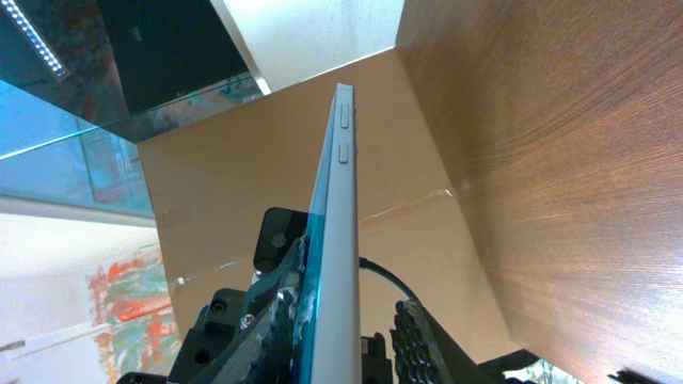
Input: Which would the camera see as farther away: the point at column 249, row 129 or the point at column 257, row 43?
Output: point at column 249, row 129
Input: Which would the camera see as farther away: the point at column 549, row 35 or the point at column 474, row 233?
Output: point at column 474, row 233
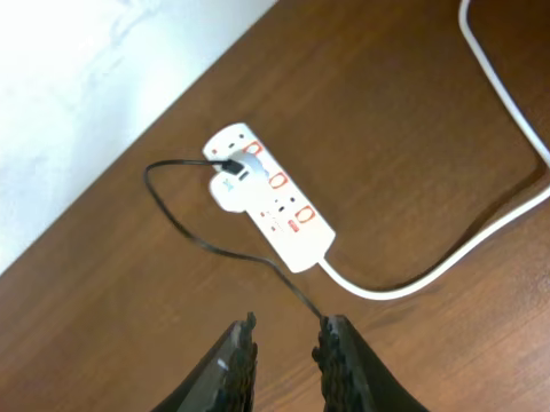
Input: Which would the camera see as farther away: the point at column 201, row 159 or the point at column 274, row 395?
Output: point at column 201, row 159
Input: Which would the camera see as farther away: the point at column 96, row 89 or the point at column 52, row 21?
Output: point at column 96, row 89
